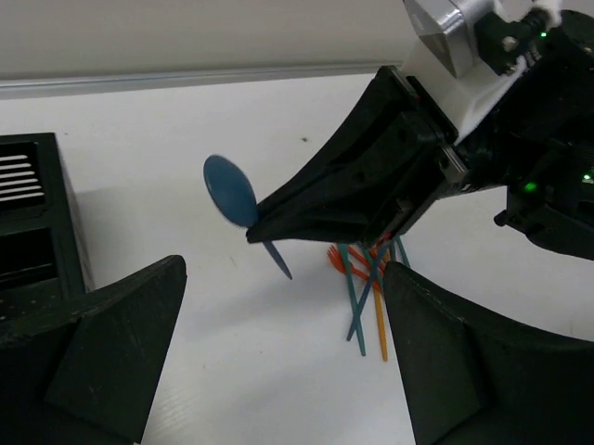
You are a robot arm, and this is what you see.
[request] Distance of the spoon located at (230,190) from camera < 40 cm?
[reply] Yep
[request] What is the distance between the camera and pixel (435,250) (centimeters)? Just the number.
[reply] 60.3
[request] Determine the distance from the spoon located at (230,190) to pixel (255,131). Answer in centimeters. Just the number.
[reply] 43.0
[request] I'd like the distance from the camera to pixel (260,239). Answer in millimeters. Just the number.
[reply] 233
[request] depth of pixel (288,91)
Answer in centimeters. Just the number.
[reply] 67.5
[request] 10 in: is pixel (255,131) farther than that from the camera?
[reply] Yep
